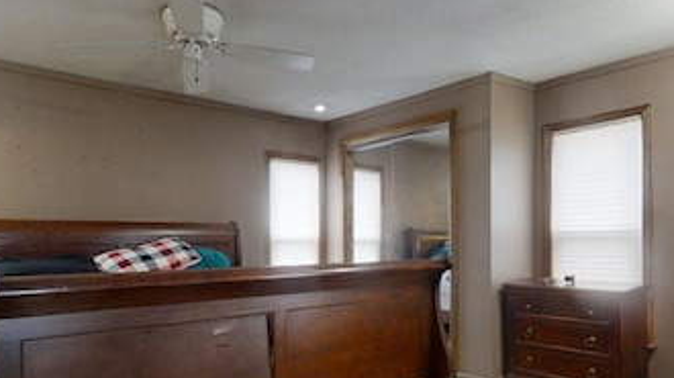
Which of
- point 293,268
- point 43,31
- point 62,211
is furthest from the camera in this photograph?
point 62,211

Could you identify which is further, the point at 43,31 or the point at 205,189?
the point at 205,189

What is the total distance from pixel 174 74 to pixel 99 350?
2.71 meters

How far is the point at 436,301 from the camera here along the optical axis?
2631 mm

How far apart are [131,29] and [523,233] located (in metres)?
3.29

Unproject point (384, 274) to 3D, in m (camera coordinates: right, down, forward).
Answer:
(0.23, 0.44, 2.38)

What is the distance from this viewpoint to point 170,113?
425 centimetres

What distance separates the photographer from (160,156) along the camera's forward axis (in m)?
4.14

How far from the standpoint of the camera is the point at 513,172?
4.06 metres

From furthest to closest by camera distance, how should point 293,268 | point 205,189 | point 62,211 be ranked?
point 205,189, point 62,211, point 293,268

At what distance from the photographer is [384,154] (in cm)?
507

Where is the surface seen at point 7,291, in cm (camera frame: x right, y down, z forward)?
(-95, 29, 128)

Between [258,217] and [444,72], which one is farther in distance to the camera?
[258,217]

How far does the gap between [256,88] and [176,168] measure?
0.99 m

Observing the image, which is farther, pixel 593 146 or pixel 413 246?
pixel 413 246

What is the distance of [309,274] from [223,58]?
6.80 feet

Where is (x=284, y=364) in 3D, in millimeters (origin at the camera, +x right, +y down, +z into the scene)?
(-227, 749, 1950)

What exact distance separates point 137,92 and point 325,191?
217 centimetres

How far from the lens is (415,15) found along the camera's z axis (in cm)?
300

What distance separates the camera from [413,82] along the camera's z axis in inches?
166

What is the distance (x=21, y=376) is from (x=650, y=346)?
387cm

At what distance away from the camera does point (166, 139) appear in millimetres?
4201

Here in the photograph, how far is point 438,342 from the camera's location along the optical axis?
2.58 m
